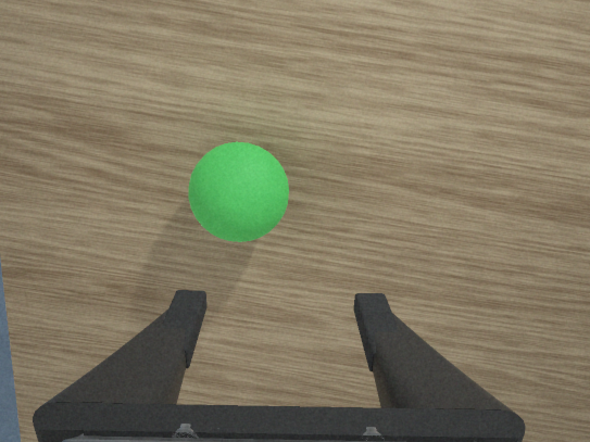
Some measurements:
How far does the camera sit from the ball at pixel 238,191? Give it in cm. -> Depth: 23.4 centimeters.
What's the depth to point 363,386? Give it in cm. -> 37.5 centimeters or so.
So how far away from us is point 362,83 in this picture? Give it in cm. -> Around 27.1 centimeters.
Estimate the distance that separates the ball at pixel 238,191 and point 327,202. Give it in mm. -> About 92 millimeters.
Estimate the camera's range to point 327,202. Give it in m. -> The depth is 0.305 meters.
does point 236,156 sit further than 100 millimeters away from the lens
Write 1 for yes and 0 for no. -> 1
